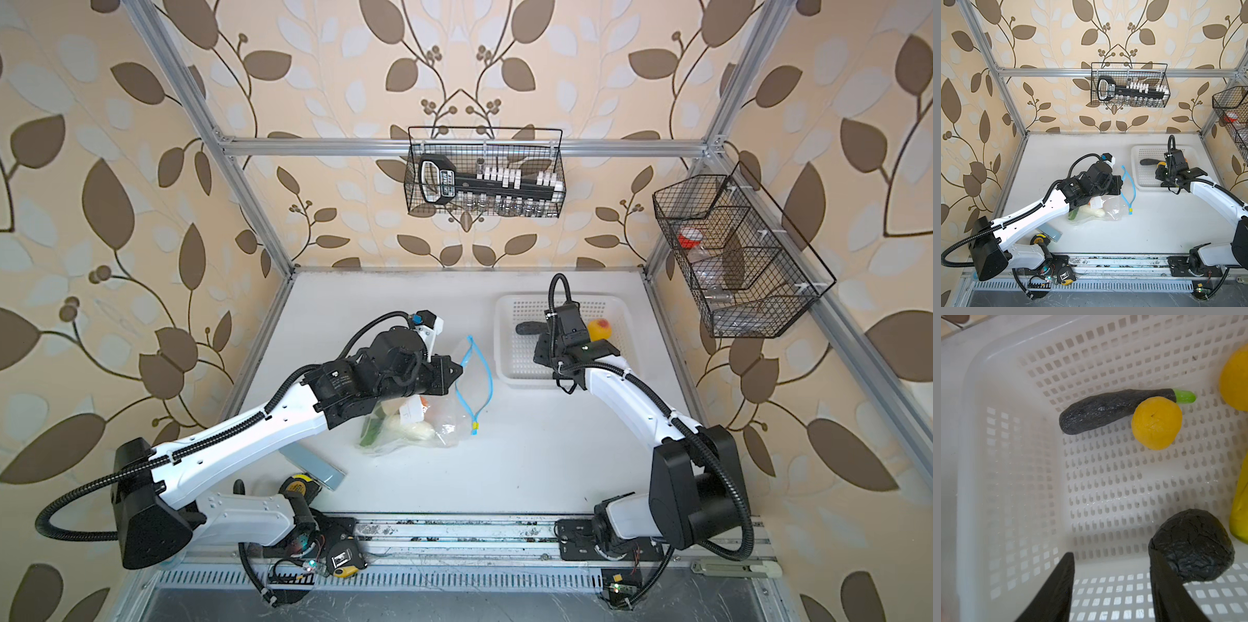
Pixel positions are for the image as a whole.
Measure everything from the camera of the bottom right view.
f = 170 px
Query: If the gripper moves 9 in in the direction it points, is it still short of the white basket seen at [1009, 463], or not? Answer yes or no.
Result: No
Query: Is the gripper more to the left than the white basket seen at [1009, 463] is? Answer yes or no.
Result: No
